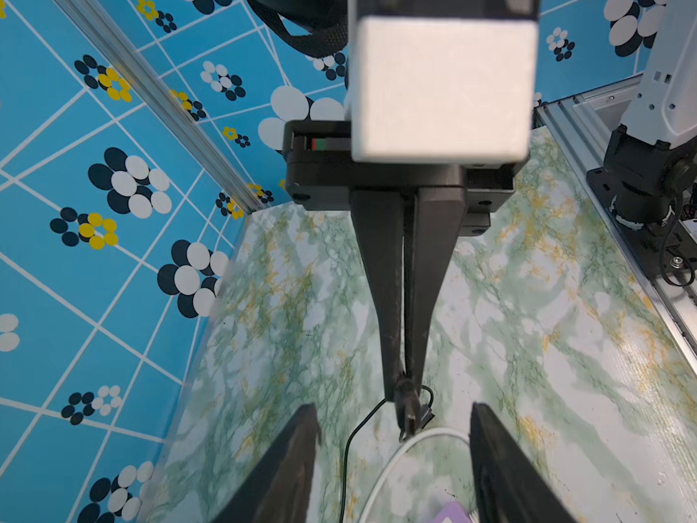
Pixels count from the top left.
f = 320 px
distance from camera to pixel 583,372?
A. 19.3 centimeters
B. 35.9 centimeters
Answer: B
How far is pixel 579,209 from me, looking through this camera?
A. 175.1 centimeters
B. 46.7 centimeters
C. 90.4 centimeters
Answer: B
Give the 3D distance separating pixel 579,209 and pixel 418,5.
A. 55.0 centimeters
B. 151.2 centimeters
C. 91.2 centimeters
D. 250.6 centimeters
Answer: A
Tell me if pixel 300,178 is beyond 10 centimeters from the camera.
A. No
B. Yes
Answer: B
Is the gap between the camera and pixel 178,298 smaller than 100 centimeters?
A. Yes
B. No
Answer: A
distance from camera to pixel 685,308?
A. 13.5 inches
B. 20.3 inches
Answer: A
